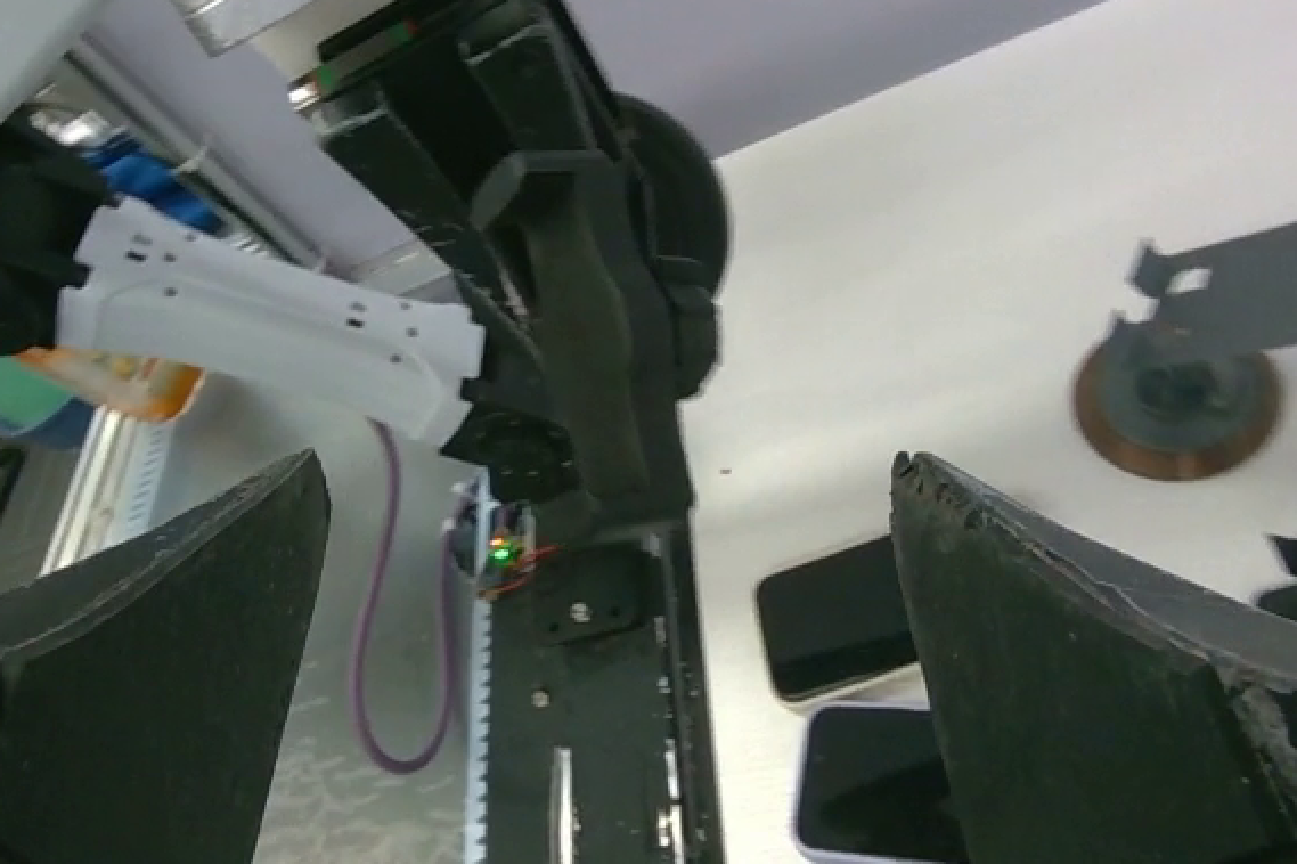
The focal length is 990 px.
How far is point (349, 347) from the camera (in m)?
0.489
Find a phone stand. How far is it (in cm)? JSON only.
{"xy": [1175, 393], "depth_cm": 48.3}
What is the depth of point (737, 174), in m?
0.737
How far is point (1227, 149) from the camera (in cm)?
55.9
